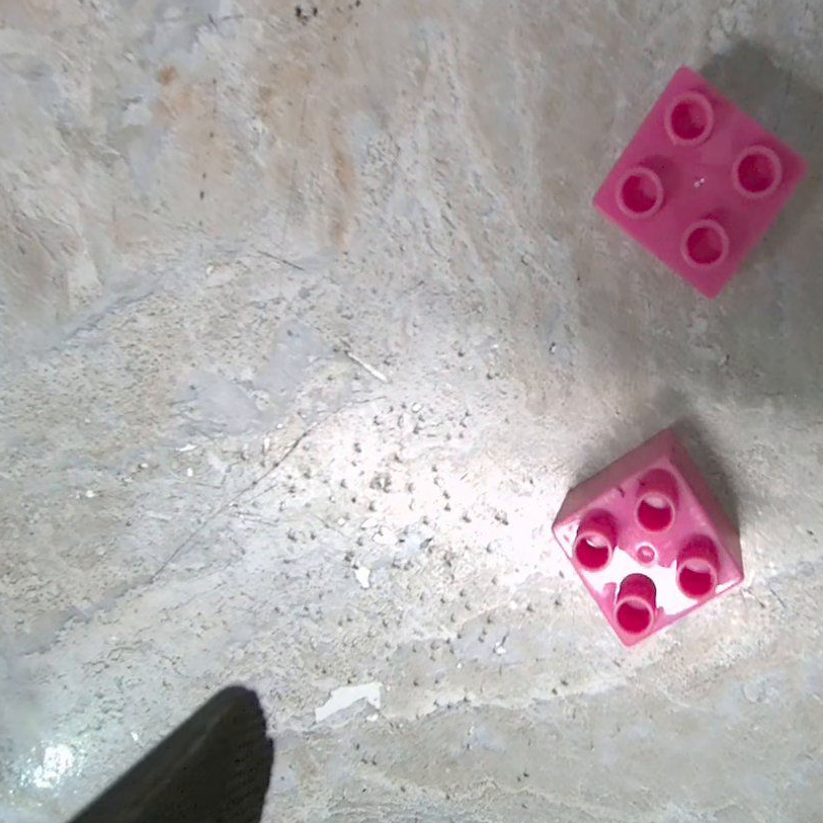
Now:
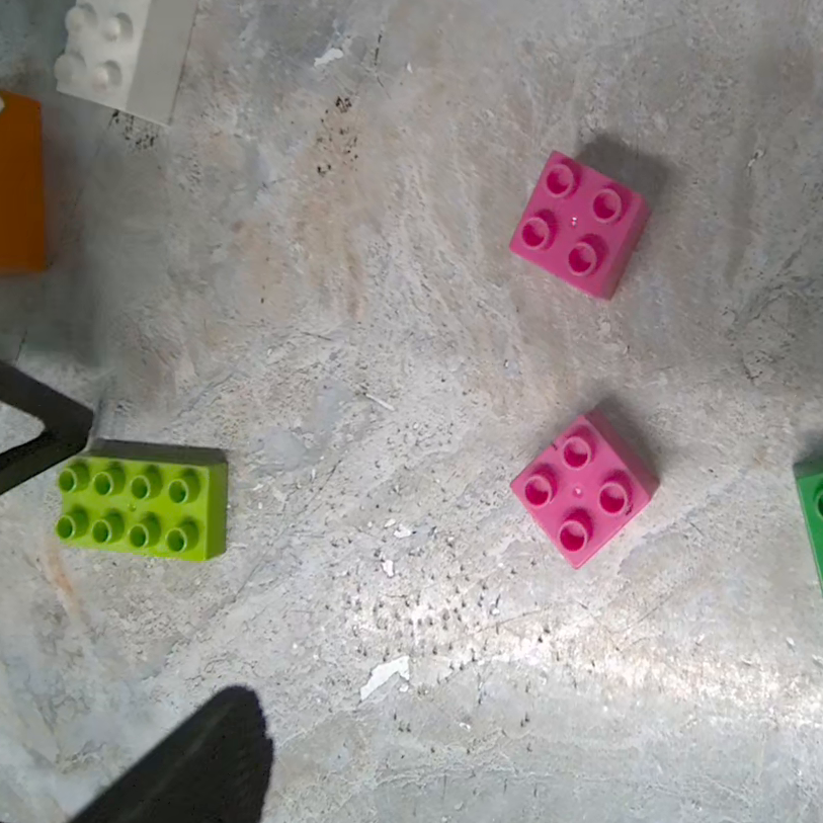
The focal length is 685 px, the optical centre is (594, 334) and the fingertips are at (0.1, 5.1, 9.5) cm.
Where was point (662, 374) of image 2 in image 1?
[768, 400]
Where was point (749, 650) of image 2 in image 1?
[816, 743]
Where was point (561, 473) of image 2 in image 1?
[626, 527]
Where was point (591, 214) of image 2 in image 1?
[732, 179]
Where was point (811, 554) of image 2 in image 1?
out of view
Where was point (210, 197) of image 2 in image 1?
[123, 22]
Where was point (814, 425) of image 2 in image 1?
out of view
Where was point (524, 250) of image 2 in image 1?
[618, 212]
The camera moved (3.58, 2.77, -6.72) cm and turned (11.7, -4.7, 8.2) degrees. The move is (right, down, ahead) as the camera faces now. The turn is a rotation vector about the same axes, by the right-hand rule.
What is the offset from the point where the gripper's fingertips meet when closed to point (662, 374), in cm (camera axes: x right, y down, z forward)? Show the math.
Match in image 1: (768, 400)
Lens distortion: small
Corrected for the turn = (768, 400) rotated by (-11.7, 4.7, -8.2) degrees = (856, 517)
Parallax in x = 856 − 662 = 194 px
Pixels from centre = 856 − 594 = 262 px
Depth = (focal length × move right − pixels from centre × move ahead) ÷ parallax = (685 × 3.58 − 262 × (-6.72)) ÷ 194 = (2452.3 − (-1760.64)) ÷ 194 = 4212.94 ÷ 194 = 21.7 cm
Right of the camera = (x − centre x) × depth ÷ focal length = (662 − 594) × 21.7 ÷ 685 = 2.2 cm
Down from the camera = (y − centre y) × depth ÷ focal length = (374 − 334) × 21.7 ÷ 685 = 1.3 cm
From the fingertips = (right, down, depth) − fingertips = (2.2, 1.3, 21.7) − (0.1, 5.1, 9.5) = (2.1, -3.8, 12.2) cm
Would the fingertips close on that exact spot? no
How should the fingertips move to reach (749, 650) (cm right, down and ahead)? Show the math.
Match in image 1: (816, 743)
Lens distortion: small
Corrected for the turn = (816, 743) rotated by (-11.7, 4.7, -8.2) degrees = (1002, 933)
Parallax in y = 933 − 650 = 283 px
Pixels from centre = 933 − 334 = 599 px
Depth = (focal length × move down − pixels from centre × move ahead) ÷ parallax = (685 × 2.77 − 599 × (-6.72)) ÷ 283 = (1897.45 − (-4025.28)) ÷ 283 = 5922.73 ÷ 283 = 20.9 cm
Right of the camera ≈ 4.7 cm
Down from the camera ≈ 9.1 cm
From the fingertips = (right, down, depth) − fingertips = (4.7, 9.1, 20.9) − (0.1, 5.1, 9.5) = (4.6, 4.0, 11.4) cm
Would the fingertips close on that exact spot? no
